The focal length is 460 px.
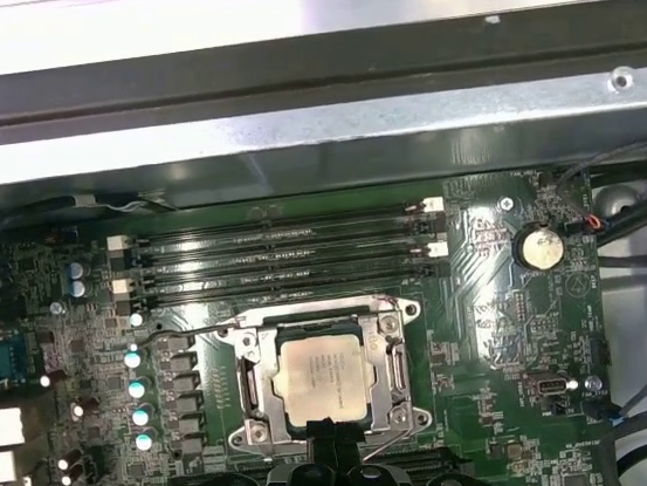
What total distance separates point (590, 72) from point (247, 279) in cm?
17.7

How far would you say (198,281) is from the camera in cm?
23.1

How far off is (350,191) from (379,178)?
1.6 centimetres

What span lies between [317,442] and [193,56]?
11.4 centimetres

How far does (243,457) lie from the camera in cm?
23.2

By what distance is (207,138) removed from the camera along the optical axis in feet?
0.271

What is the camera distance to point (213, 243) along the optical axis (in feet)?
0.759

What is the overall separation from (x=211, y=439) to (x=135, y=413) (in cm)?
4.0

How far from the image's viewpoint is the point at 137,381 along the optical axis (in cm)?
22.4

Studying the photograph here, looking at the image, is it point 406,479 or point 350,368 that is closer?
point 406,479

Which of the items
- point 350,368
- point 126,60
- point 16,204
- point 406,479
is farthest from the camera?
point 350,368

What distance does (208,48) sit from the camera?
81mm

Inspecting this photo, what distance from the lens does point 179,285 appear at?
231 mm

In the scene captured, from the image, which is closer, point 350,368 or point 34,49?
point 350,368

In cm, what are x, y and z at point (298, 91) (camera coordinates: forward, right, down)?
(8.3, -0.4, -2.7)

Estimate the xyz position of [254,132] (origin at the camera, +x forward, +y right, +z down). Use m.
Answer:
(0.083, -0.012, -0.020)

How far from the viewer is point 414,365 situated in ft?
0.771

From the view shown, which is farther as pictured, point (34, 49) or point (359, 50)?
point (34, 49)

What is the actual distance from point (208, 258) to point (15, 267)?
101 mm

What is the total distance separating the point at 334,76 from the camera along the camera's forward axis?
83 millimetres

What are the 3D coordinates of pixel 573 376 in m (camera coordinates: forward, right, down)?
(0.236, 0.128, 0.068)

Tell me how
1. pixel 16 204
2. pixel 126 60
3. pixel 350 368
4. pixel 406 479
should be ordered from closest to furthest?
pixel 126 60, pixel 406 479, pixel 16 204, pixel 350 368

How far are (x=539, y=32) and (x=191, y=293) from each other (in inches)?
7.54
